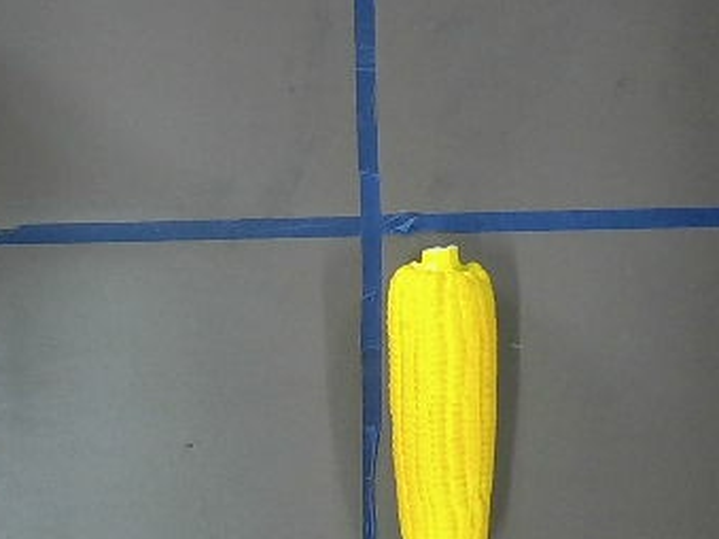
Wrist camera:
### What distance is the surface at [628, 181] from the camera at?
0.489 m

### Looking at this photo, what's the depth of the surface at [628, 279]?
0.494 m

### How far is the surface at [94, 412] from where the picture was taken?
0.490 m

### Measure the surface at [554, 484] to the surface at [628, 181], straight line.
0.156 m

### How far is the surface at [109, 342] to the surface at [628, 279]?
0.260 m

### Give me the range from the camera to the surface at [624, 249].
0.493 m

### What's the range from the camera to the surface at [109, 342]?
0.486 m

